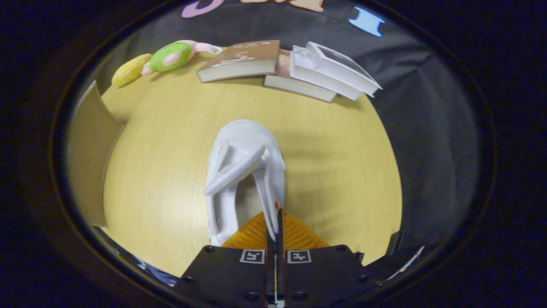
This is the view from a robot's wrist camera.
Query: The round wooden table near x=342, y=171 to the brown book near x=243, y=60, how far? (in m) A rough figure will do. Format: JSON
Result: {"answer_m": 0.32}
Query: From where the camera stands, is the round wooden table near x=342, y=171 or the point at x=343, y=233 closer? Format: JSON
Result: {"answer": "point at x=343, y=233"}
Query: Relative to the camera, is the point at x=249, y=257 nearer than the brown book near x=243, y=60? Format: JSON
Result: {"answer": true}
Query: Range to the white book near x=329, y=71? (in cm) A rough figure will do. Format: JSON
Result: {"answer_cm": 23}
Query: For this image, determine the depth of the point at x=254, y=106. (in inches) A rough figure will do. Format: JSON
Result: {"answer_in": 10}
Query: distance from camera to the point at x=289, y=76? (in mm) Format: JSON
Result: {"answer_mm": 256}
